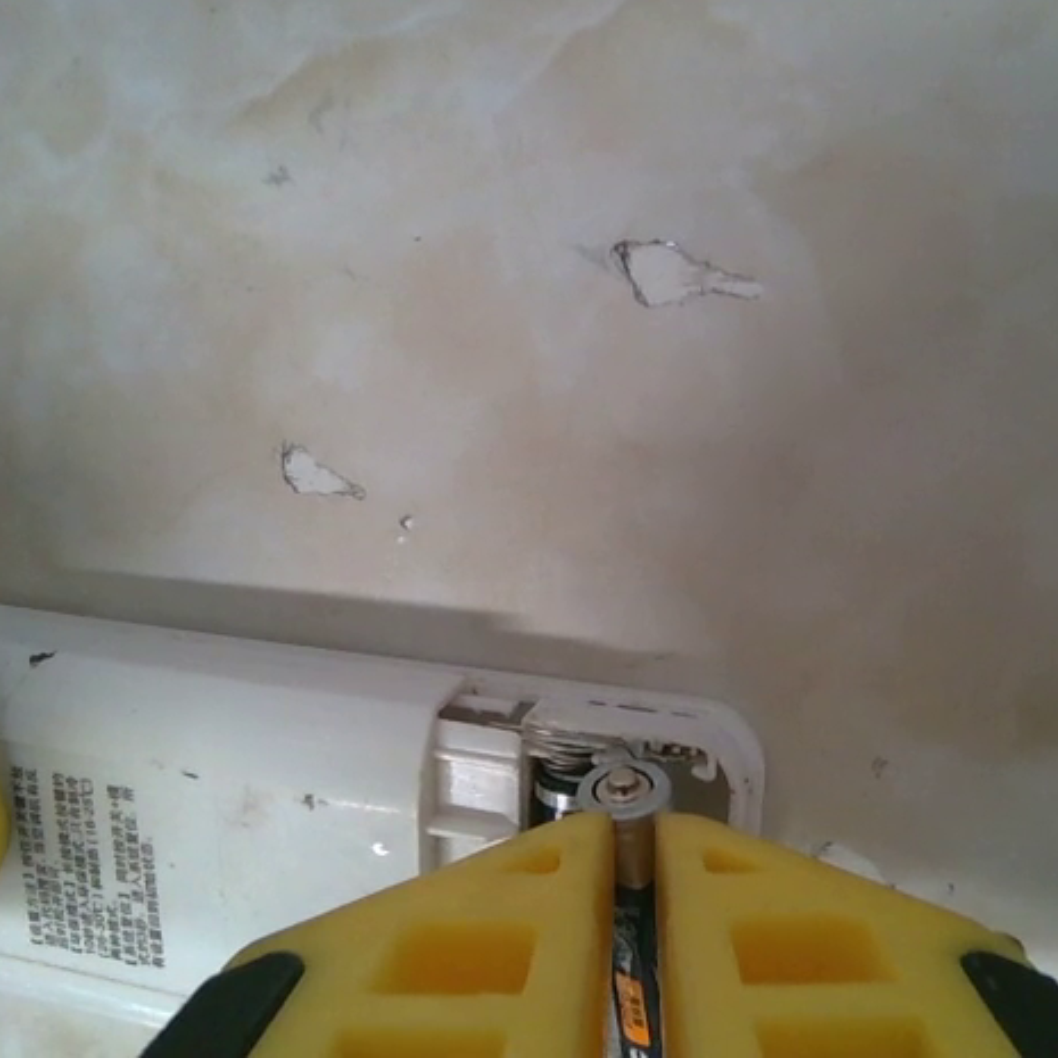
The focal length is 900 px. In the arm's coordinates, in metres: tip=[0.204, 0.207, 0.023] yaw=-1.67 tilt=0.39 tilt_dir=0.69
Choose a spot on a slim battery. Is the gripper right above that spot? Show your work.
Slim battery: at (626, 788)
Spot straight below the gripper: (673, 786)
Error right in the picture: about -0.002 m
Error up in the picture: about 0.007 m
Picture right, in the arm's axes = (cos(yaw), sin(yaw)) = (cos(-1.67), sin(-1.67)) = (-0.099, -0.995)
Picture up, in the arm's axes = (-sin(yaw), cos(yaw)) = (0.995, -0.099)
Move = error right * picture right + error up * picture up = -0.002 * (-0.099, -0.995) + 0.007 * (0.995, -0.099) = (0.007, 0.001) m
Goal = tip + move = (0.204, 0.207) + (0.007, 0.001) = (0.211, 0.208) m
Length of the move = sqrt(0.007^2 + 0.001^2) = 0.007 m
Lined up (within 0.02 m)? 0.007 < 0.02, so yes
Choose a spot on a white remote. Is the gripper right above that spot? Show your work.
White remote: at (221, 763)
Spot straight below the gripper: (673, 786)
Error right in the picture: about -0.050 m
Error up in the picture: about 0.005 m
Picture right, in the arm's axes = (cos(yaw), sin(yaw)) = (cos(-1.67), sin(-1.67)) = (-0.099, -0.995)
Picture up, in the arm's axes = (-sin(yaw), cos(yaw)) = (0.995, -0.099)
Move = error right * picture right + error up * picture up = -0.050 * (-0.099, -0.995) + 0.005 * (0.995, -0.099) = (0.010, 0.049) m
Goal = tip + move = (0.204, 0.207) + (0.010, 0.049) = (0.214, 0.256) m
Length of the move = sqrt(0.010^2 + 0.049^2) = 0.050 m
Lined up (within 0.02 m)? 0.050 >= 0.02, so no
